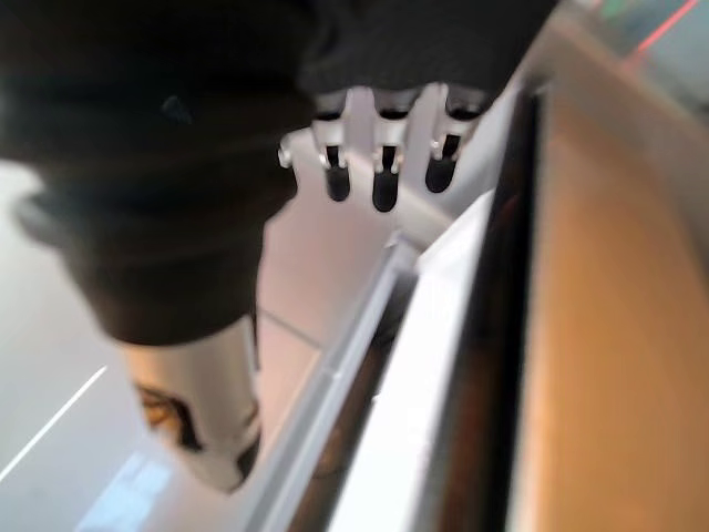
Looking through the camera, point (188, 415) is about eight centimetres away.
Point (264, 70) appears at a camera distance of six centimetres.
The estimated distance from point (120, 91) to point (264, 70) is two centimetres.
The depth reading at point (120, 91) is five centimetres.
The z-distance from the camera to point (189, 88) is five centimetres.
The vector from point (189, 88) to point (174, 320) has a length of four centimetres.
